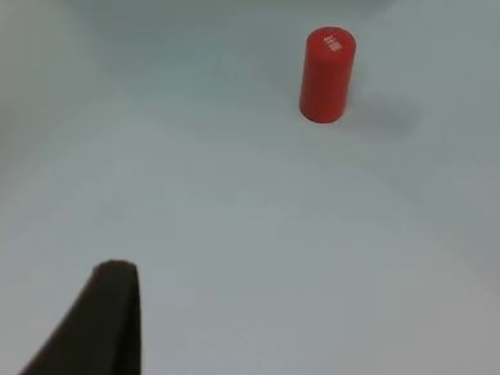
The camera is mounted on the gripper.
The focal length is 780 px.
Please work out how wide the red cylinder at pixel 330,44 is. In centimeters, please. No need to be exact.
The red cylinder at pixel 330,44: about 3 cm.
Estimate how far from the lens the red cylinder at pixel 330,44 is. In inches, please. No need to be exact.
Looks like 18 in.
